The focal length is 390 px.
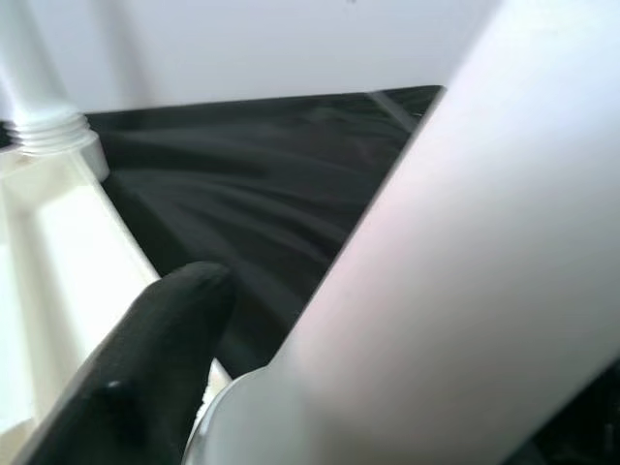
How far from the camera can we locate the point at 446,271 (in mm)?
58

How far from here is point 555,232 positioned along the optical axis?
0.170 feet

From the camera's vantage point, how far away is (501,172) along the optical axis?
5.3 cm

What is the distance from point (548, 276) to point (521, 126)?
21 mm

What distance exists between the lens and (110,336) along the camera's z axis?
0.068 m

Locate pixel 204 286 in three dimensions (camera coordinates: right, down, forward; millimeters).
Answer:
(-22, 12, 81)

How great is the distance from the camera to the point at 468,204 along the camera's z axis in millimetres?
55

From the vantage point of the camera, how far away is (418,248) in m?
0.058

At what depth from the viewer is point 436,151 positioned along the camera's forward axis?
2.28 inches

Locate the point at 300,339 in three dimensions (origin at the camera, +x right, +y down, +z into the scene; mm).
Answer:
(-2, 19, 67)

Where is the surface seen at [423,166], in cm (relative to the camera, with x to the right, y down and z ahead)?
(1.7, -0.9, 5.9)

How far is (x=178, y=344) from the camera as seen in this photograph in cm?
6.6

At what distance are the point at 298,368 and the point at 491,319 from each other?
32mm

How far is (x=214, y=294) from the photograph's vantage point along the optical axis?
0.265ft

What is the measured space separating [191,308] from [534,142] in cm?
6.2
